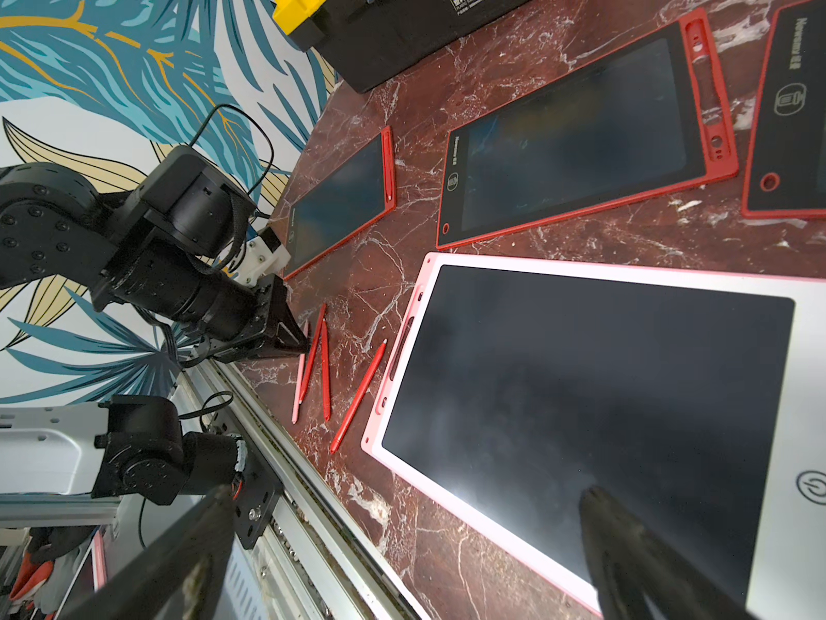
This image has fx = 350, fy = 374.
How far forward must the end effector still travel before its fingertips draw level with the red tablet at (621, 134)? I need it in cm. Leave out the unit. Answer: 23.4
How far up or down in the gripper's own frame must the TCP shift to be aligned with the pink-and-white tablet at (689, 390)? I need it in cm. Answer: 3.8 down
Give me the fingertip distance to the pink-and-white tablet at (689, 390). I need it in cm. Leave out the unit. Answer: 18.5
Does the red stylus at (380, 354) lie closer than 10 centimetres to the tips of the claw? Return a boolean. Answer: false
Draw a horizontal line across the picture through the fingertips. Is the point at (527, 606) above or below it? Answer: below
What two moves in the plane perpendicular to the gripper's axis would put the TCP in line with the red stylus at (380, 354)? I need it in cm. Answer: 2.7 left / 11.0 down
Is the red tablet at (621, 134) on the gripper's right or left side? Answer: right
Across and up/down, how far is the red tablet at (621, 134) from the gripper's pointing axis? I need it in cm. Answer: 16.6 right / 7.7 up
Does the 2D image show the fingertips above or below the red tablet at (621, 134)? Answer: below
